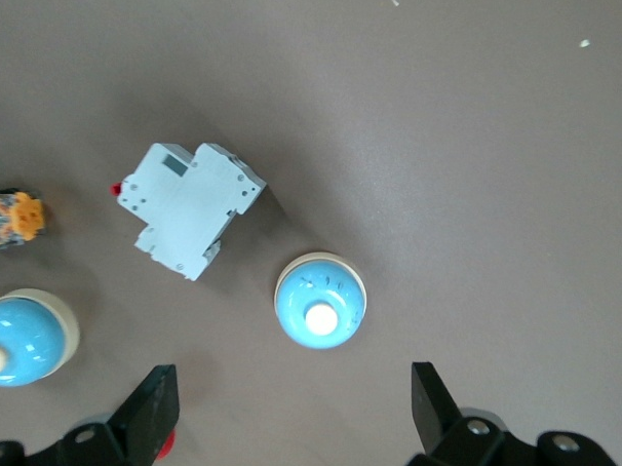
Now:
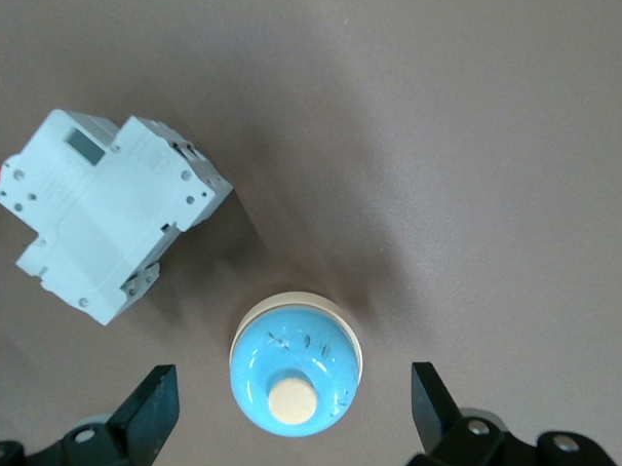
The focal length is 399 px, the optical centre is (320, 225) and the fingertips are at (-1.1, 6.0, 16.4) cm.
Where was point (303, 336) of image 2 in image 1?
[324, 277]
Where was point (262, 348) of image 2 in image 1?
[298, 288]
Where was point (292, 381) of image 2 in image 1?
[320, 306]
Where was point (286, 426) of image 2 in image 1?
[318, 337]
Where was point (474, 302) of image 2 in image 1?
[441, 249]
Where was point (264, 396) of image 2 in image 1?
[302, 319]
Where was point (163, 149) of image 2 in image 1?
[225, 162]
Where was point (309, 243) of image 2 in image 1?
[322, 217]
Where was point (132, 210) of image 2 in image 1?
[207, 204]
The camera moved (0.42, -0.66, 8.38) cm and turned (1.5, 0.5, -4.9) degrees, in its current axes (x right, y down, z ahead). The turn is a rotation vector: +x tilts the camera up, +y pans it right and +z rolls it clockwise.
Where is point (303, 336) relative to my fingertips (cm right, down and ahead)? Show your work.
Match in image 1: (324, 277)
Lens distortion: small
Without the rotation = (324, 277) rotated by (-1.5, -0.5, 4.9) degrees = (316, 288)
Shift in y = 288 - 336 = -48 px
Pixels from centre = 288 - 225 = 63 px
Depth = (focal length * move down - pixels from centre * move ahead) / shift = (399 * (-0.66) - 63 * 8.38) / (-48) = (-263.34 - 527.94) / (-48) = -791.28 / (-48) = 16.5 cm
Right of the camera = (x - centre x) * depth / focal length = (303 - 320) * 16.5 / 399 = -0.7 cm
Down from the camera = (y - centre y) * depth / focal length = (336 - 225) * 16.5 / 399 = 4.6 cm
Offset = (right, down, depth) - fingertips = (-0.7, 4.6, 16.5) - (-1.1, 6.0, 16.4) = (0.4, -1.4, 0.1) cm
Would closing now pinch that exact spot? maybe
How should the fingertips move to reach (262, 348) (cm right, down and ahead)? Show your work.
Match in image 1: (298, 288)
Lens distortion: small
Without the rotation = (298, 288) rotated by (-1.5, -0.5, 4.9) degrees = (289, 297)
Shift in y = 297 - 348 = -51 px
Pixels from centre = 297 - 225 = 72 px
Depth = (focal length * move down - pixels from centre * move ahead) / shift = (399 * (-0.66) - 72 * 8.38) / (-51) = (-263.34 - 603.36) / (-51) = -866.7 / (-51) = 17.0 cm
Right of the camera = (x - centre x) * depth / focal length = (262 - 320) * 17.0 / 399 = -2.5 cm
Down from the camera = (y - centre y) * depth / focal length = (348 - 225) * 17.0 / 399 = 5.2 cm
Offset = (right, down, depth) - fingertips = (-2.5, 5.2, 17.0) - (-1.1, 6.0, 16.4) = (-1.4, -0.8, 0.6) cm
Would closing now pinch that exact spot? maybe
